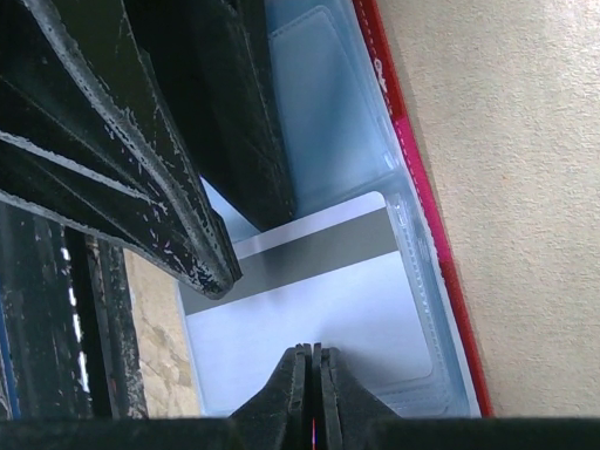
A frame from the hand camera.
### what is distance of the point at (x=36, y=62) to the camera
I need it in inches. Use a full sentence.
Seen from the camera, the point at (x=36, y=62) lies at a depth of 4.5 inches.

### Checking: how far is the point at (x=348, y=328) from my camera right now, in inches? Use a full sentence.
The point at (x=348, y=328) has a depth from the camera of 6.0 inches.

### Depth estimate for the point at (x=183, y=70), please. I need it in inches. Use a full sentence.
The camera is separated from the point at (x=183, y=70) by 5.7 inches.

